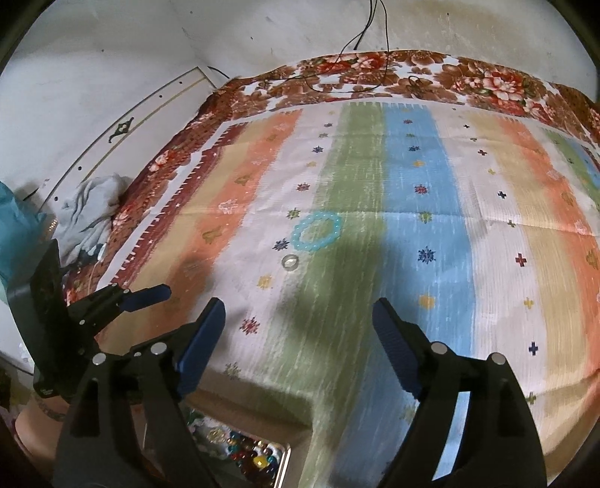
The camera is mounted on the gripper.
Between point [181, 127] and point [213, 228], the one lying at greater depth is point [181, 127].
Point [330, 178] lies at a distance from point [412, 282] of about 0.22 meters.
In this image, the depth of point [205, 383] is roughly 0.22 meters.
